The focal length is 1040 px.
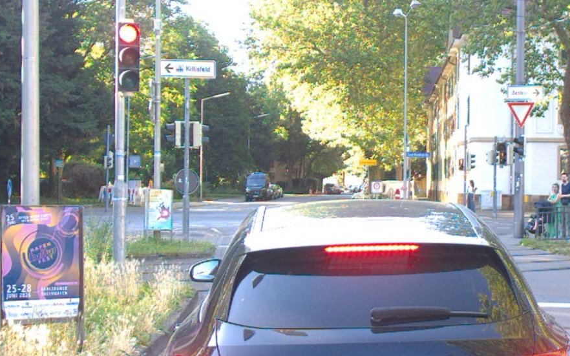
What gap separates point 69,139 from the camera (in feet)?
197

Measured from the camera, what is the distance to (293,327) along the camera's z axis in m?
3.75

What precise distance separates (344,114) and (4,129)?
67.0 ft

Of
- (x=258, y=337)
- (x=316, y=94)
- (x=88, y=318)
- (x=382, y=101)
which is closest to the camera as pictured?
(x=258, y=337)

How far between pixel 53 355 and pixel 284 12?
58538 millimetres

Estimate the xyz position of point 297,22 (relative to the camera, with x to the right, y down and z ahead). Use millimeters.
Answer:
(764, -8699, 61409)

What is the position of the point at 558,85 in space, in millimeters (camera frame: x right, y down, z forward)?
(12689, -4106, 47794)

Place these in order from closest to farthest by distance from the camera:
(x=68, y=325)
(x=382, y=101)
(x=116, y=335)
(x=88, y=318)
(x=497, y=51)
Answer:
(x=116, y=335) < (x=68, y=325) < (x=88, y=318) < (x=497, y=51) < (x=382, y=101)

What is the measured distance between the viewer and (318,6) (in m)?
62.3

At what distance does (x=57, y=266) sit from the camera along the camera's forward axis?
846cm

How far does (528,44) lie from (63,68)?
89.6 ft

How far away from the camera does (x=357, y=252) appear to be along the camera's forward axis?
4067mm

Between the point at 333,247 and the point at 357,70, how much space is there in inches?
2331

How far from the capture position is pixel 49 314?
835 cm

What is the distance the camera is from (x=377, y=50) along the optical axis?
205 feet

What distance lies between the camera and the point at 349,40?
61.3 m

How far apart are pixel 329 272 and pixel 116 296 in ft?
25.1

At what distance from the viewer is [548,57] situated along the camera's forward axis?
155 feet

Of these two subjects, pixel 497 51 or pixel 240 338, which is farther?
pixel 497 51

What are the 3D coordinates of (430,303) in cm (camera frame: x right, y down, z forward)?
(54, 44, 383)

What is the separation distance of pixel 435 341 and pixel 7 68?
186ft

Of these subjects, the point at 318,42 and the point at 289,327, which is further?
the point at 318,42

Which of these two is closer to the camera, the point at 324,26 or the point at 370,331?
the point at 370,331
